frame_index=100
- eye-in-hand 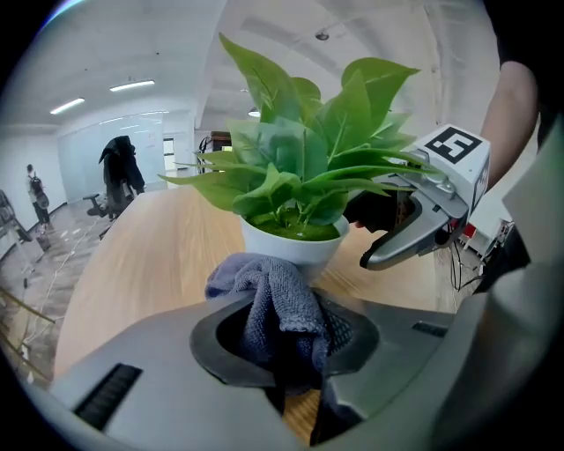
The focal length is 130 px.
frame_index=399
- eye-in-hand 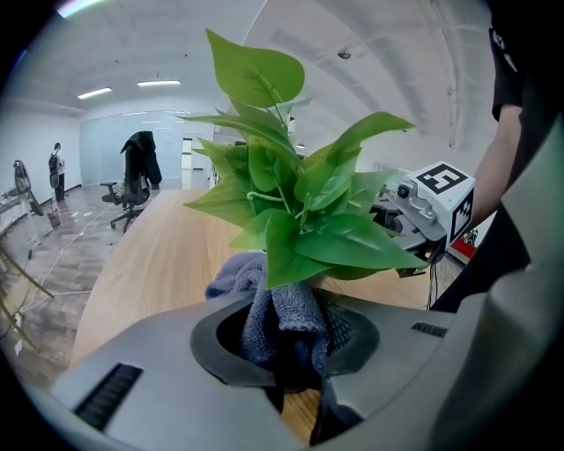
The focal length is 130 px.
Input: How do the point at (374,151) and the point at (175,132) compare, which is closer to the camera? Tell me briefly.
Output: The point at (175,132), it seems.
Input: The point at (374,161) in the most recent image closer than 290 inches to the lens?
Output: Yes.
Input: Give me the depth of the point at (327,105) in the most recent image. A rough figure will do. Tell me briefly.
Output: That's 141 inches.
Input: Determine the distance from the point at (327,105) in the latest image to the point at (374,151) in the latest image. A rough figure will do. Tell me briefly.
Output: Best guess: 111 inches.
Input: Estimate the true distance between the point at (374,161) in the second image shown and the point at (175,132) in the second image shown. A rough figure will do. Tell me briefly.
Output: roughly 306 inches
